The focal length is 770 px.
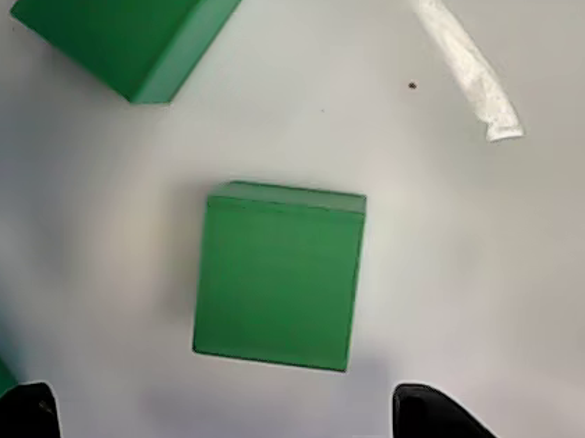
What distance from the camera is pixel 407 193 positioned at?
4.46 inches

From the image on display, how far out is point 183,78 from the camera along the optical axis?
11.1 cm

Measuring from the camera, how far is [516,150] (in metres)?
0.111

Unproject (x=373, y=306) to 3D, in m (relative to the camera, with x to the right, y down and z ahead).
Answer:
(0.012, 0.013, 0.115)

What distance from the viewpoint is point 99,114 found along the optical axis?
0.117 m

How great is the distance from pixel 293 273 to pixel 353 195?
0.75 inches

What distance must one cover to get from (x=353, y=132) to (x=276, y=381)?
0.040 meters

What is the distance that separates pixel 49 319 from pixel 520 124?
8.1 cm

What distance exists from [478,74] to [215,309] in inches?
2.05

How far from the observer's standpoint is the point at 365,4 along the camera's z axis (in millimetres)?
111

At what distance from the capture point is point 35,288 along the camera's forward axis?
0.119 meters

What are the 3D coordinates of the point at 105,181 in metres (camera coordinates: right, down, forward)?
(-0.029, -0.006, 0.117)

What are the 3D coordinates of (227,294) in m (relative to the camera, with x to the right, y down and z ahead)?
(-0.008, 0.010, 0.099)

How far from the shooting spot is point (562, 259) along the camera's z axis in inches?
4.41

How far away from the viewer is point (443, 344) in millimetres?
115

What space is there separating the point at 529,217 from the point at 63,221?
0.240ft

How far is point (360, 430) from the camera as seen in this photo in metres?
0.116

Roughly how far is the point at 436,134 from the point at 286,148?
0.074ft
